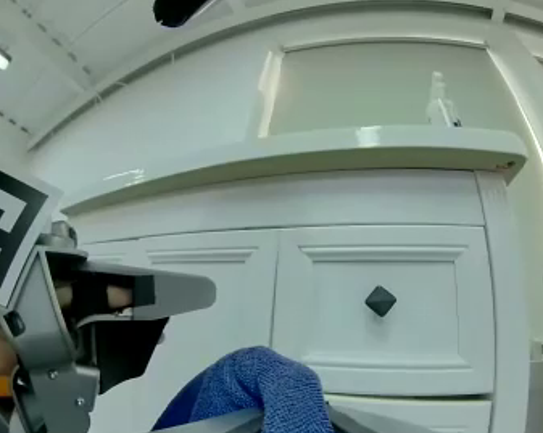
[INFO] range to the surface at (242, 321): 12.5 inches
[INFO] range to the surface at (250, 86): 59.8 inches
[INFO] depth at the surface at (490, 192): 11.2 inches
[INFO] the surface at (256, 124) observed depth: 55.3 inches
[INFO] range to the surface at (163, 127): 65.4 inches
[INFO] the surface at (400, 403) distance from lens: 7.9 inches
